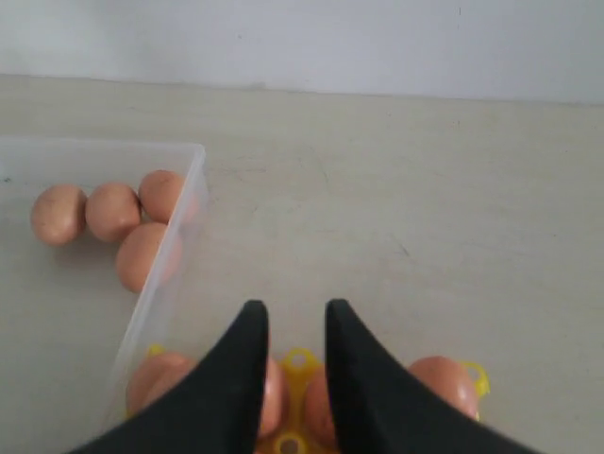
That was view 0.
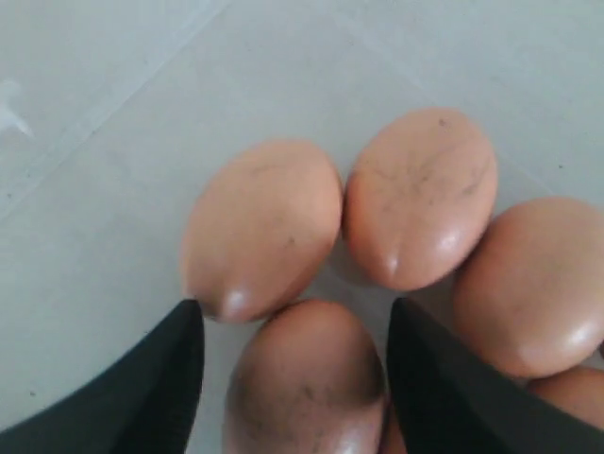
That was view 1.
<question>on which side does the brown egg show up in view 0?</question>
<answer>left</answer>
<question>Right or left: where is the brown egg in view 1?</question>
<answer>right</answer>
